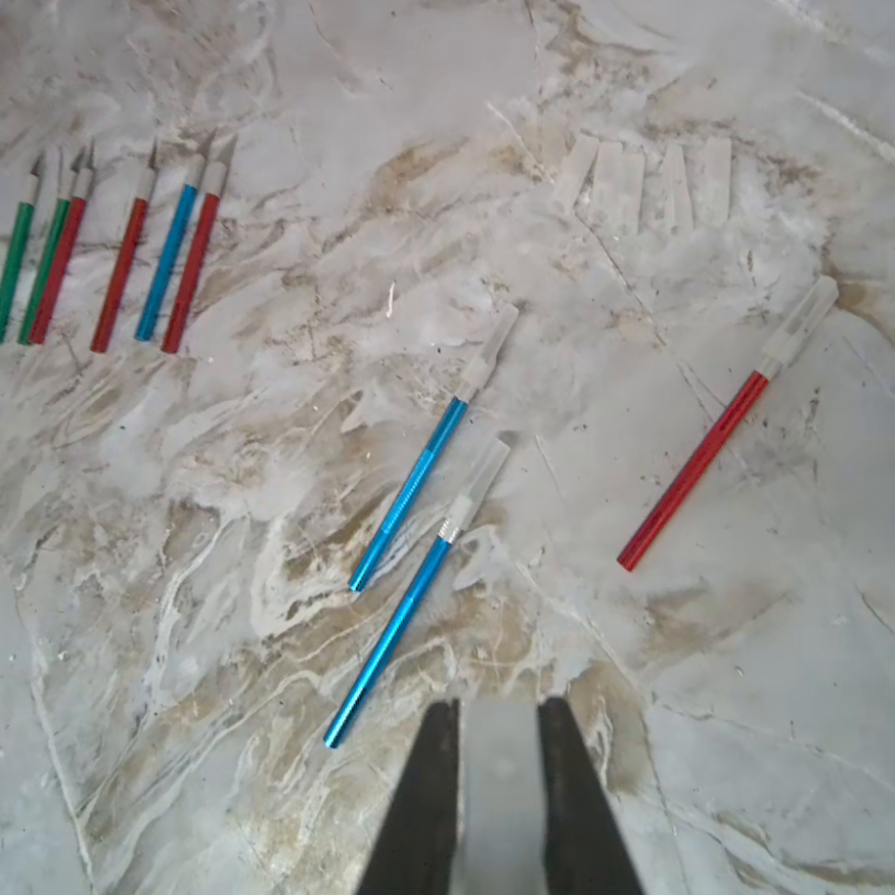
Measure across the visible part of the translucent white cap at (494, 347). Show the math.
Physical size ≈ 4.8 cm
Edges: (458, 397), (519, 314)
Apparent size = √((519 - 458)² + (397 - 314)²) = 103 px
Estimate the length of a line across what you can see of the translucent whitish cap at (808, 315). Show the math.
Physical size ≈ 4.7 cm
Edges: (762, 374), (836, 282)
Apparent size = √((836 - 762)² + (374 - 282)²) = 118 px
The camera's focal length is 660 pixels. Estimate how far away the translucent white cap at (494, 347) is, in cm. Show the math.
Depth = focal length × physical size / apparent size = 660 × 4.8 / 103 = 30.8 cm
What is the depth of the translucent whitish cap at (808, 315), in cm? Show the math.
Depth = focal length × physical size / apparent size = 660 × 4.7 / 118 = 26.3 cm
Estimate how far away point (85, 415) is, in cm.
38.2
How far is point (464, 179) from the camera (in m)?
0.355
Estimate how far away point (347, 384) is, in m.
0.338
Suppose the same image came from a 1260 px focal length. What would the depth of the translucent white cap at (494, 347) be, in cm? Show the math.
Depth = focal length × physical size / apparent size = 1260 × 4.8 / 103 = 58.7 cm
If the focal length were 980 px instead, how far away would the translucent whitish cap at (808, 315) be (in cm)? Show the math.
Depth = focal length × physical size / apparent size = 980 × 4.7 / 118 = 39.0 cm
